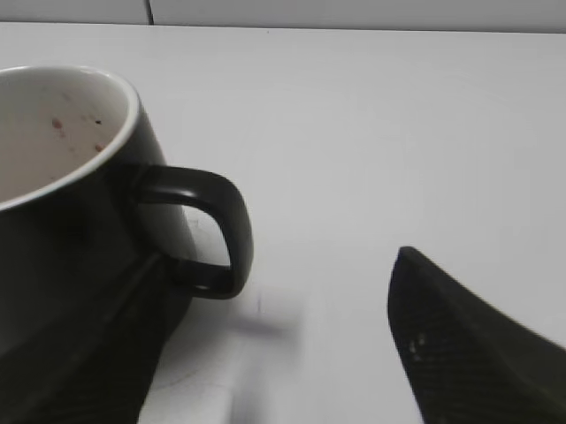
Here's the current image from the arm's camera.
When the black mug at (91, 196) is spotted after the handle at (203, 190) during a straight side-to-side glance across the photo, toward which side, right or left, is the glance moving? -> left
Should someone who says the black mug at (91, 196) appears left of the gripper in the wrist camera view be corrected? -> no
